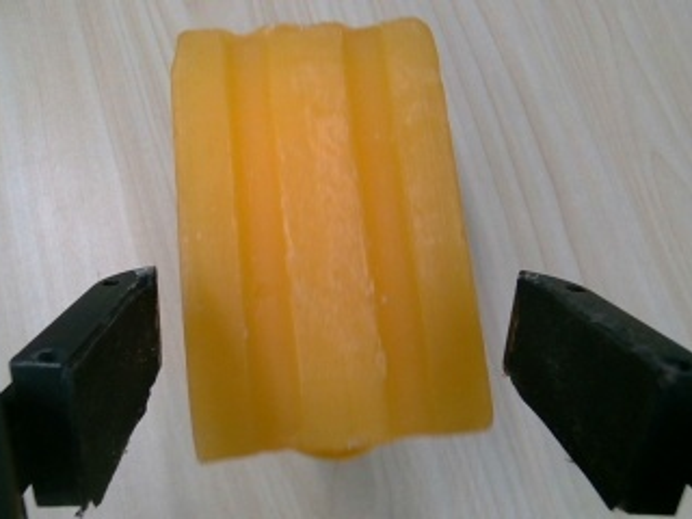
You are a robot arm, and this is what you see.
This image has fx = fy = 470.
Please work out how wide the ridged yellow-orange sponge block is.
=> 69 mm.
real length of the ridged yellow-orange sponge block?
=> 106 mm.
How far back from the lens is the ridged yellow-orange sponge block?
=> 109 mm.
